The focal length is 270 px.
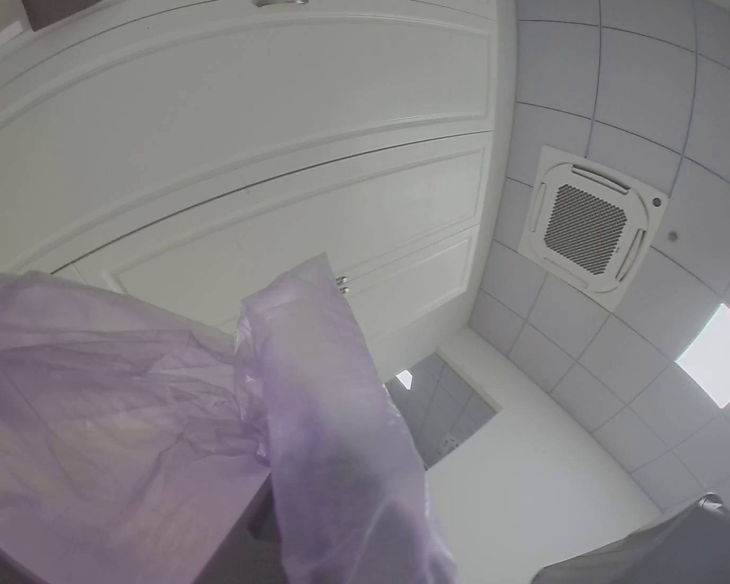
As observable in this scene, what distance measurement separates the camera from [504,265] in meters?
2.379

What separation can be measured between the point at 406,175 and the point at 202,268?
635 millimetres

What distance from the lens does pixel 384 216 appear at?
33.06 inches

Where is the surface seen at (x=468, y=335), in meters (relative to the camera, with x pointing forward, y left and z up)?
(3.063, -1.178, -0.483)

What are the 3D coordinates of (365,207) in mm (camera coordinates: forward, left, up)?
(780, -4, 244)

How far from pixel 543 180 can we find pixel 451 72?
1436 millimetres

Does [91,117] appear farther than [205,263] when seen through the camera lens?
No

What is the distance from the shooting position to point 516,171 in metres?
1.885

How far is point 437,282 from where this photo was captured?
1218 mm

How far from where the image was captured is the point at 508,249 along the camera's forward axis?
7.446ft

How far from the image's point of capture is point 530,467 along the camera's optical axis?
6.463 feet

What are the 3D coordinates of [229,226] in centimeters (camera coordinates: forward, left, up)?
(58.4, 31.5, 15.8)

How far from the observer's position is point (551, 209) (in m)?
1.743

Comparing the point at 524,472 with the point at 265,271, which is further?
the point at 524,472

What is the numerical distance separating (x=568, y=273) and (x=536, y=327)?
2.146 feet

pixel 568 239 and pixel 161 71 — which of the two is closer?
pixel 161 71

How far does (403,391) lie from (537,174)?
4623mm

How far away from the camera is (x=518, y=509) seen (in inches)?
68.62

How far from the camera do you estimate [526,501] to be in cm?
177.4

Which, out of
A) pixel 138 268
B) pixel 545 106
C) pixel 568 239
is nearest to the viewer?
pixel 138 268

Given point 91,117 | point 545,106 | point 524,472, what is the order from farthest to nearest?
1. point 524,472
2. point 545,106
3. point 91,117

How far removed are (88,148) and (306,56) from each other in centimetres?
48.3

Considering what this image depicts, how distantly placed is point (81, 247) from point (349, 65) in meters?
0.727
